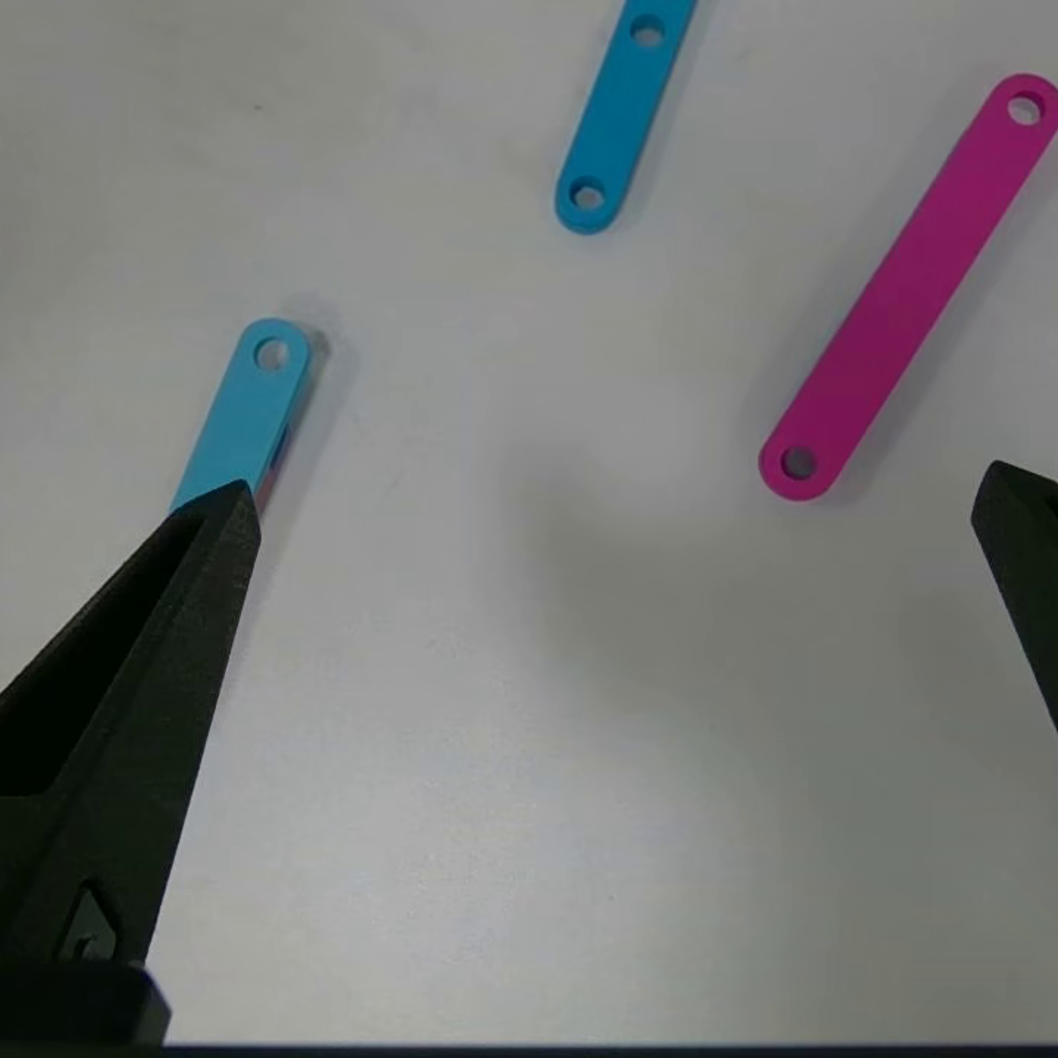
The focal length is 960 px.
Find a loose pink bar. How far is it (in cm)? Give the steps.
Location: (904, 294)
Edge pixels: (779, 495), (1043, 80)
Apparent size = √((1043 - 779)² + (495 - 80)²) = 492 px
Actual size ≈ 13.0 cm
Depth = focal length × actual size / apparent size = 960 × 13.0 / 492 = 25.4 cm
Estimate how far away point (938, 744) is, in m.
0.241
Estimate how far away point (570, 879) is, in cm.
24.4
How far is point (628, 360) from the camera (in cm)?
26.0
